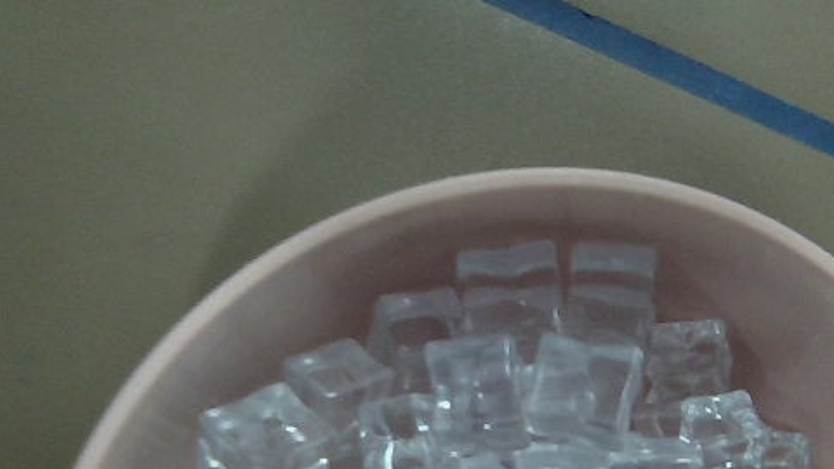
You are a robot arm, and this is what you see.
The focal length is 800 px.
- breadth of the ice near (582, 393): 2.5 centimeters
